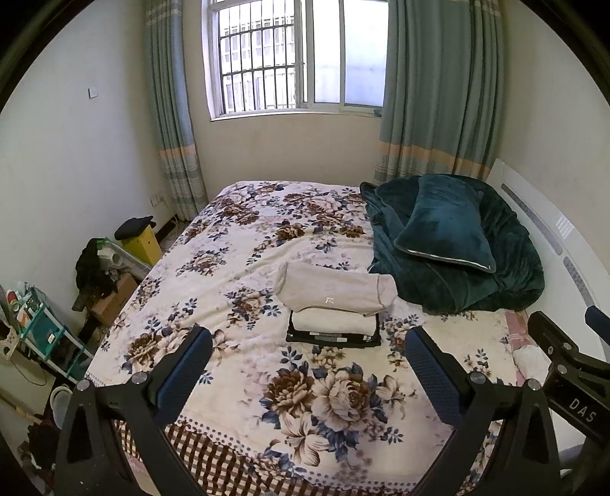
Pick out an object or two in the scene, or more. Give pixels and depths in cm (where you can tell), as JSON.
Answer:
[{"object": "teal pillow", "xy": [444, 225], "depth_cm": 78.2}, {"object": "white headboard", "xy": [549, 229]}, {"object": "bed", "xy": [236, 275], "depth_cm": 93.4}, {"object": "beige folded garment", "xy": [336, 292], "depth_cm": 67.4}]

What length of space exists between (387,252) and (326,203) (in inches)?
21.30

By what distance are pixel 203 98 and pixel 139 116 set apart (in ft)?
1.984

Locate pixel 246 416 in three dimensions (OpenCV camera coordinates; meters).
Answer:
(-0.170, 0.443, 0.520)

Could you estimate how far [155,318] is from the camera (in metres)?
0.756

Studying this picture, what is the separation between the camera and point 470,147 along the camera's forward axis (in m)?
1.231

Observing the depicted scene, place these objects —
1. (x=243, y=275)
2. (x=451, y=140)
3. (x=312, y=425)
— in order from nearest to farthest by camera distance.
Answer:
1. (x=312, y=425)
2. (x=243, y=275)
3. (x=451, y=140)

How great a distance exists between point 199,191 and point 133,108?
3.427 feet

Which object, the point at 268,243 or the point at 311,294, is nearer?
the point at 311,294

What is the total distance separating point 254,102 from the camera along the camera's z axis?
164.9 cm

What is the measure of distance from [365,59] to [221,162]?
1466mm

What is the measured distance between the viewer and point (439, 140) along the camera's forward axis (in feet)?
4.239

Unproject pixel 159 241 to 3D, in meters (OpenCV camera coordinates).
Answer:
(-1.418, -0.144, 1.902)

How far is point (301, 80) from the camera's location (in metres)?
1.409

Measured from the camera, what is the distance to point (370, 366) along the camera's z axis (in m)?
0.649

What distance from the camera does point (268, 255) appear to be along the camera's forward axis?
1.024 metres

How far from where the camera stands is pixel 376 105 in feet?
4.724

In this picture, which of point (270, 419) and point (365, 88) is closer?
point (270, 419)
